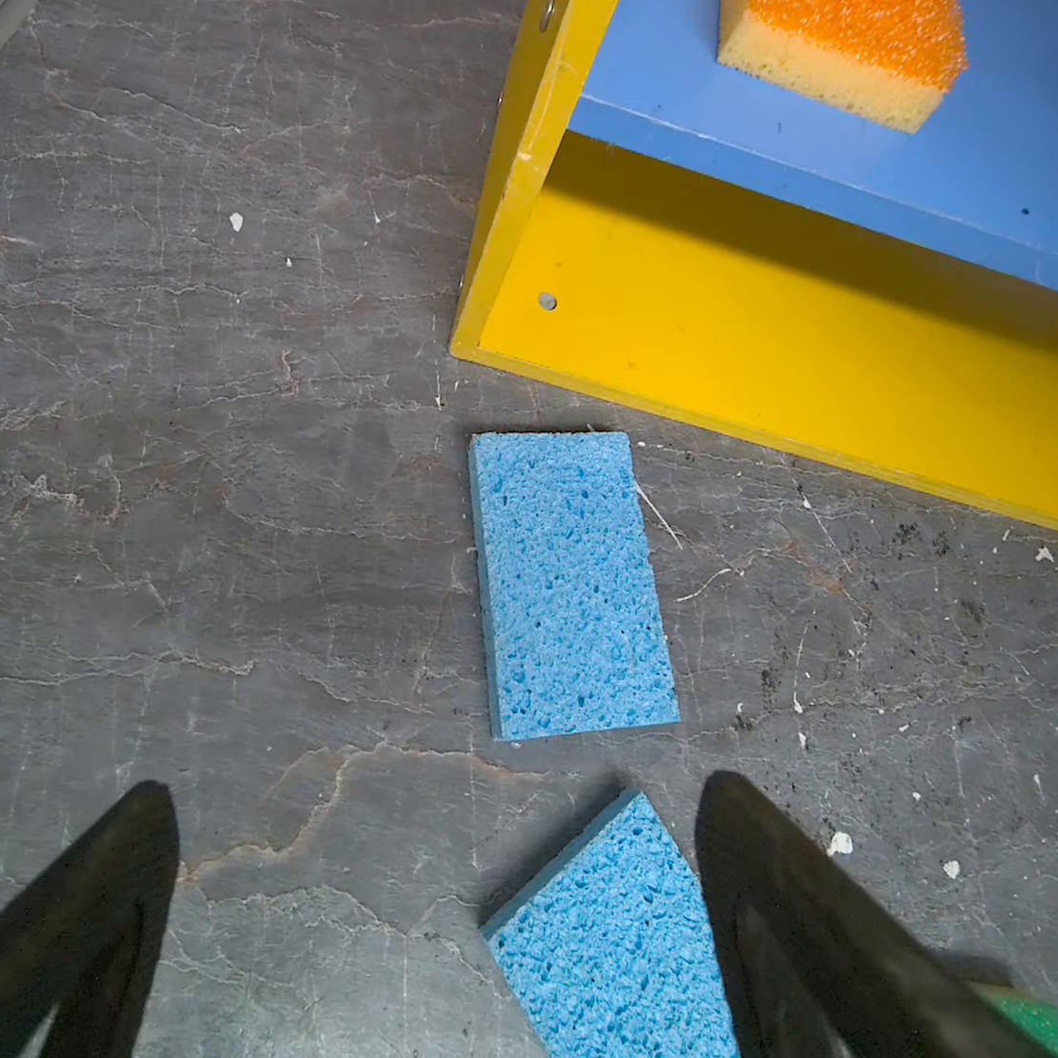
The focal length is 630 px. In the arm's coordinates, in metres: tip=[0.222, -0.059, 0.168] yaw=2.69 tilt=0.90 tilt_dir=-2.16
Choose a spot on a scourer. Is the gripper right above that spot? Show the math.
Scourer: at (576, 645)
Where the gripper would land: (355, 792)
Gap right in the image ≈ 0.087 m
Gap up in the image ≈ 0.050 m
Image right, in the arm's axes = (cos(yaw), sin(yaw)) = (cos(2.69), sin(2.69)) = (-0.900, 0.436)
Image up, in the arm's axes = (-sin(yaw), cos(yaw)) = (-0.436, -0.900)
Move = gap right · image right + gap up · image up = 0.087 · (-0.900, 0.436) + 0.050 · (-0.436, -0.900) = (-0.100, -0.007) m
Target = tip + move = (0.222, -0.059) + (-0.100, -0.007) = (0.122, -0.066) m
Length of the move = √((-0.100)² + (-0.007)²) = 0.100 m
Lined up (within 0.02 m)? 0.100 ≥ 0.02, so no
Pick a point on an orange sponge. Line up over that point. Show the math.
Orange sponge: at (841, 19)
Where the gripper would land: (355, 792)
Gap right in the image ≈ 0.125 m
Gap up in the image ≈ 0.200 m
Image right, in the arm's axes = (cos(yaw), sin(yaw)) = (cos(2.69), sin(2.69)) = (-0.900, 0.436)
Image up, in the arm's axes = (-sin(yaw), cos(yaw)) = (-0.436, -0.900)
Move = gap right · image right + gap up · image up = 0.125 · (-0.900, 0.436) + 0.200 · (-0.436, -0.900) = (-0.200, -0.126) m
Target = tip + move = (0.222, -0.059) + (-0.200, -0.126) = (0.022, -0.185) m
Length of the move = √((-0.200)² + (-0.126)²) = 0.236 m
Lined up to begin with (within 0.02 m)? 0.236 ≥ 0.02, so no
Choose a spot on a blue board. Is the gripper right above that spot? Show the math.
Blue board: at (1018, 185)
Where the gripper would land: (355, 792)
Gap right in the image ≈ 0.197 m
Gap up in the image ≈ 0.168 m
Image right, in the arm's axes = (cos(yaw), sin(yaw)) = (cos(2.69), sin(2.69)) = (-0.900, 0.436)
Image up, in the arm's axes = (-sin(yaw), cos(yaw)) = (-0.436, -0.900)
Move = gap right · image right + gap up · image up = 0.197 · (-0.900, 0.436) + 0.168 · (-0.436, -0.900) = (-0.251, -0.065) m
Target = tip + move = (0.222, -0.059) + (-0.251, -0.065) = (-0.029, -0.124) m
Length of the move = √((-0.251)² + (-0.065)²) = 0.259 m
Lined up (within 0.02 m)? 0.259 ≥ 0.02, so no
